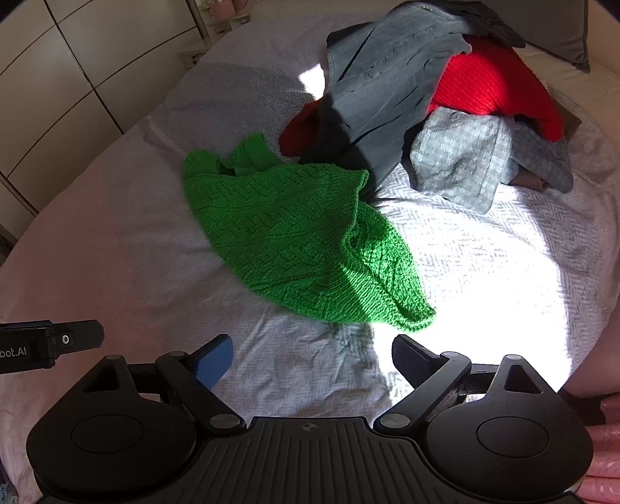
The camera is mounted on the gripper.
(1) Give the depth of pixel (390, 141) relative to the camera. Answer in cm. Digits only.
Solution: 34.7
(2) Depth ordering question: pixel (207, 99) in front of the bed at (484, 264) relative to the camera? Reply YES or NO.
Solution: NO
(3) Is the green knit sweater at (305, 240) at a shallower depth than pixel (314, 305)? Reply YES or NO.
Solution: NO
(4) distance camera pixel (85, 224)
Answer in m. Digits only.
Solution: 0.630
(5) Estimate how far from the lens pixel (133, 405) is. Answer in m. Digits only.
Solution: 0.056
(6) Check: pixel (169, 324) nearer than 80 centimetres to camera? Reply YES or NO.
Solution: YES
